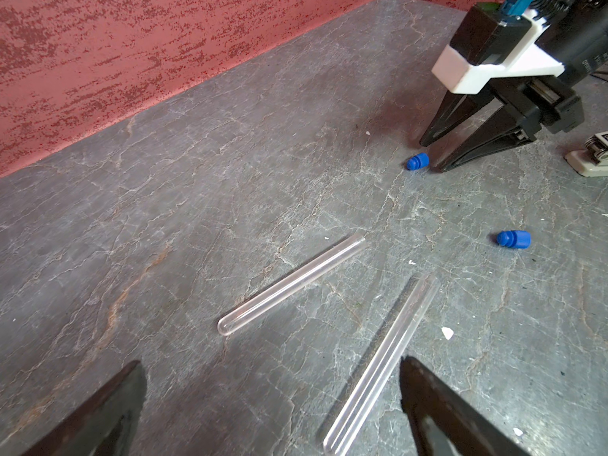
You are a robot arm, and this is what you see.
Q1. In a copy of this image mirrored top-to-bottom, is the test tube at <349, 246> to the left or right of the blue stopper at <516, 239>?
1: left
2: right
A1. 1: left

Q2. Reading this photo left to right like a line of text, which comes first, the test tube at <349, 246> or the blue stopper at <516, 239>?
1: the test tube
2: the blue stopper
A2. 1: the test tube

